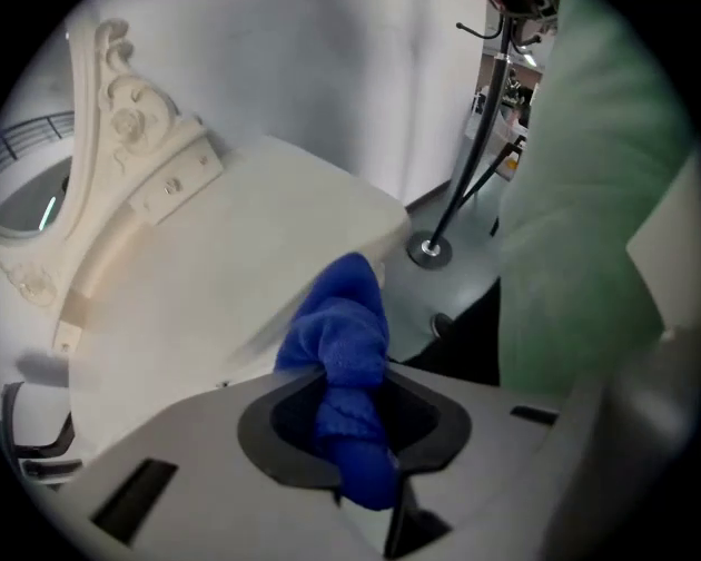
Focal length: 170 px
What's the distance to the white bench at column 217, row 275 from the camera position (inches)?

Roughly 5.5 in.

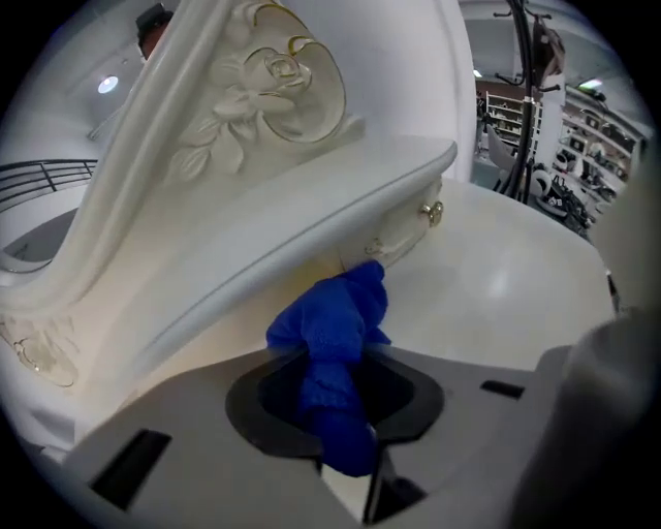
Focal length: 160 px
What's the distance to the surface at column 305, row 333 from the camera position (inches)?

Roughly 3.4 in.

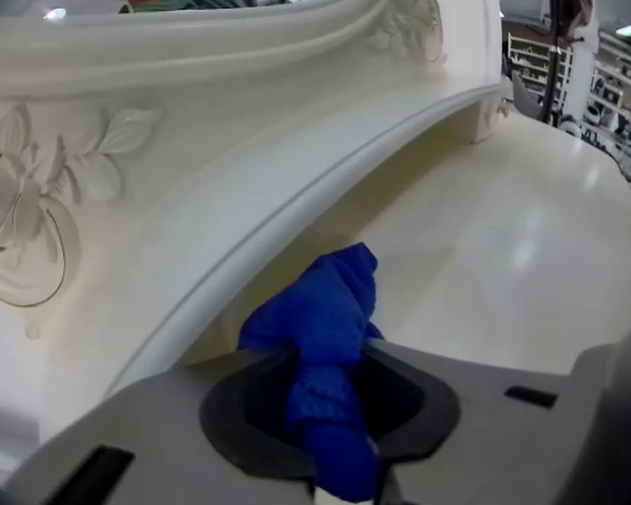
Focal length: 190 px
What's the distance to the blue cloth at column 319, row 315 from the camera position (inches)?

Roughly 3.5 in.

